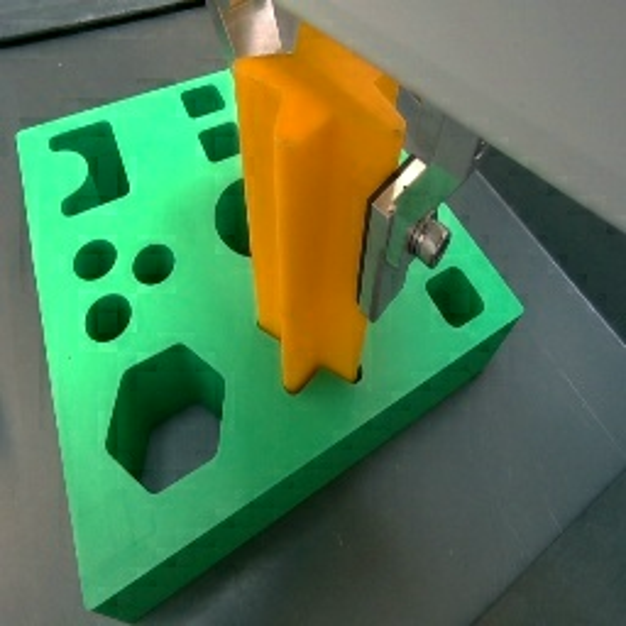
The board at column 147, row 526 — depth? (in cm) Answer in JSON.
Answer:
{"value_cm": 15}
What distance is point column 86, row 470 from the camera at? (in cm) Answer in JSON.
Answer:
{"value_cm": 15}
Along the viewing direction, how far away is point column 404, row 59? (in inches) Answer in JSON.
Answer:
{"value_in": 3}
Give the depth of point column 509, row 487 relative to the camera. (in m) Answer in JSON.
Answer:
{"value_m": 0.21}
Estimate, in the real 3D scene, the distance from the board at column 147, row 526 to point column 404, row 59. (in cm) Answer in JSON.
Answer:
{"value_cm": 15}
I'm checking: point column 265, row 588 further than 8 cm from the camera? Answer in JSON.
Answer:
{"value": true}
